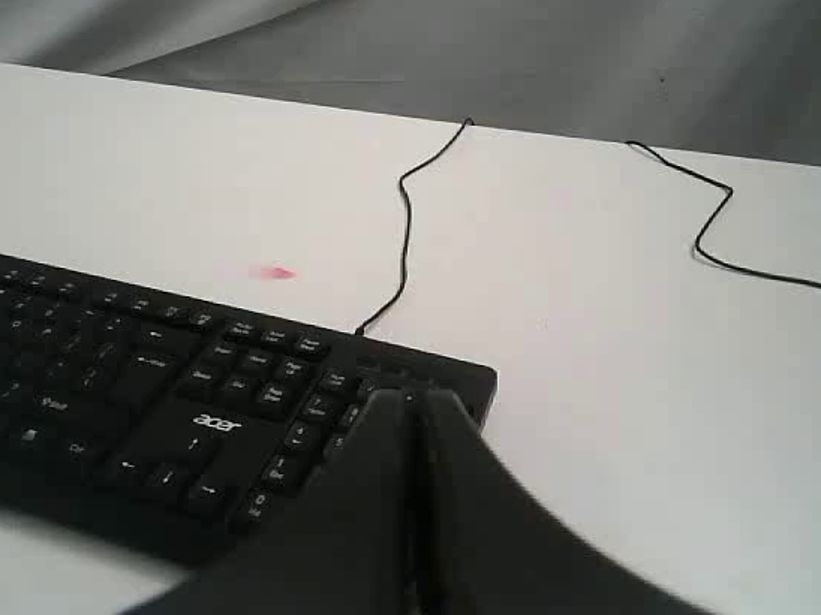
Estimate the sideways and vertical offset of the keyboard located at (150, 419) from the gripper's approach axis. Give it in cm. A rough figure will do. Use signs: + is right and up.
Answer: -11, -10
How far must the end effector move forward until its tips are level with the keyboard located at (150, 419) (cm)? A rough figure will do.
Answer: 19
